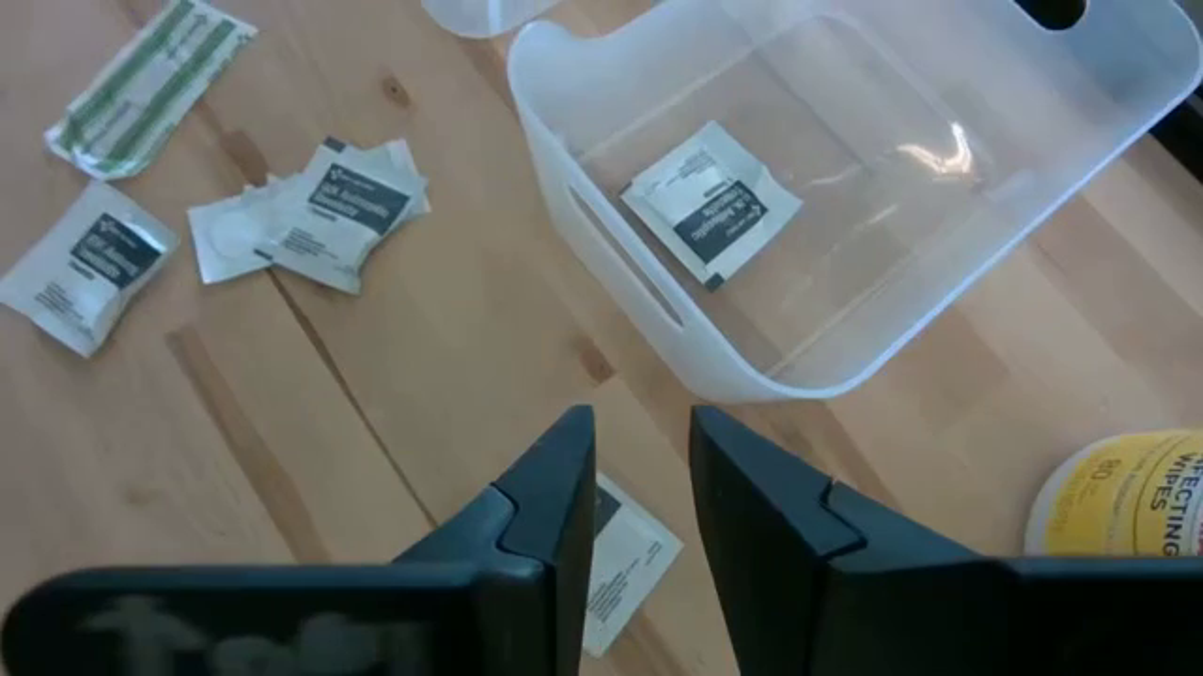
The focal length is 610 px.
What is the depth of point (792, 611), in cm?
6.8
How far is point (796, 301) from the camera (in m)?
0.250
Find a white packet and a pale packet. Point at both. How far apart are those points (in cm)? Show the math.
White packet: at (72, 282), depth ≈ 23.0 cm
Pale packet: at (344, 203), depth ≈ 24.3 cm
Offset in the image plane ≈ 10.4 cm
Depth offset = 24.3 - 23.0 = 1.3 cm
Distance = sqrt(offset in the image plane^2 + depth offset^2) = sqrt(10.4^2 + 1.3^2) = 10.5 cm
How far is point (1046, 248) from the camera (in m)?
0.266
